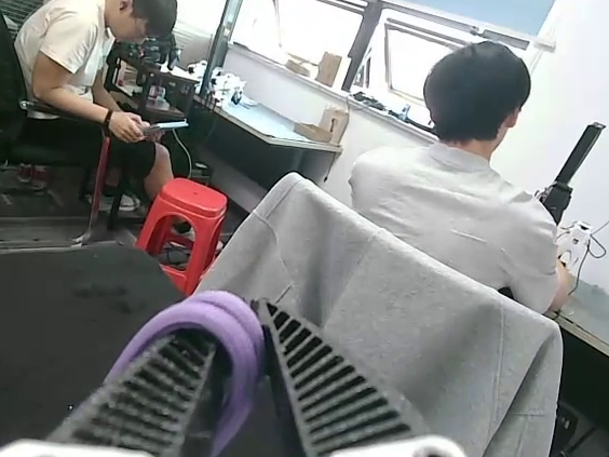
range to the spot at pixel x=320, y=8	3.00 m
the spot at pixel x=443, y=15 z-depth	2.45 m
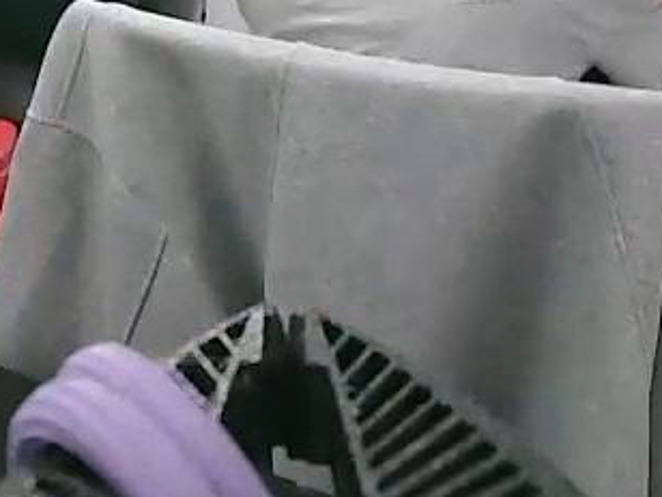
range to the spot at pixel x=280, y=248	0.68 m
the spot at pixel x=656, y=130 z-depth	0.59 m
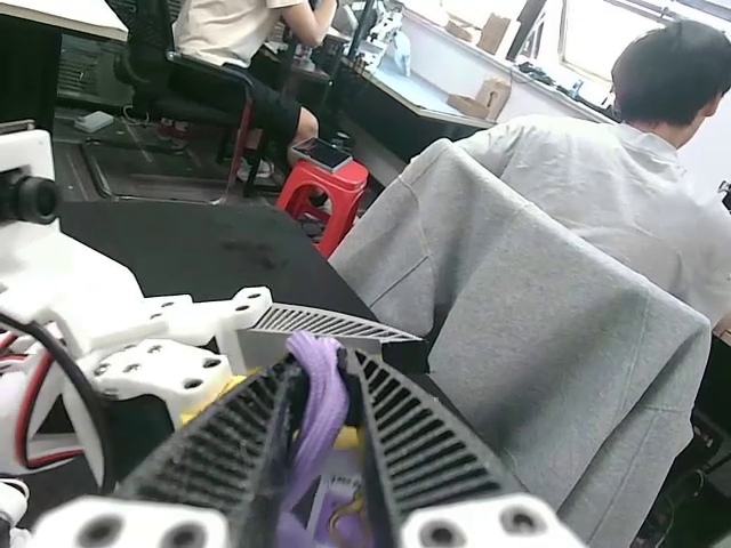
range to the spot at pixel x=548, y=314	0.68 m
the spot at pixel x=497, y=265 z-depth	0.72 m
